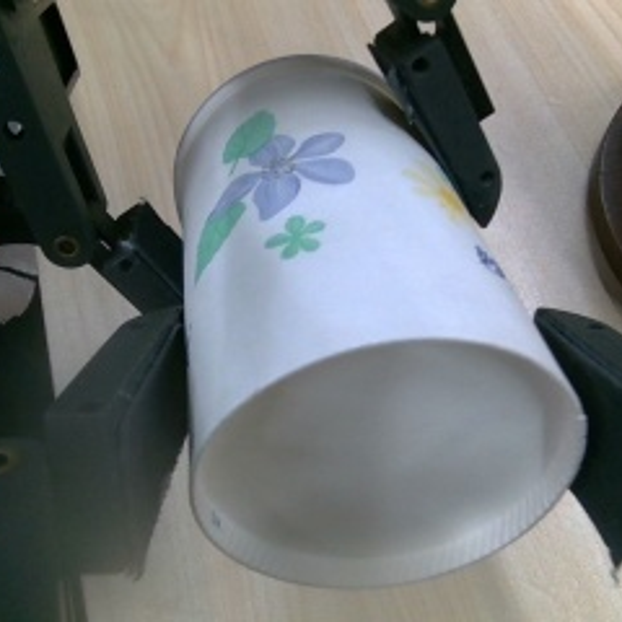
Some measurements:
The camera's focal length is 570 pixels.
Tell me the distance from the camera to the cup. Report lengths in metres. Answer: 0.066 m
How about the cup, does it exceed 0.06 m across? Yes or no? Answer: no
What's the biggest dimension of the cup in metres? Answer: 0.093 m
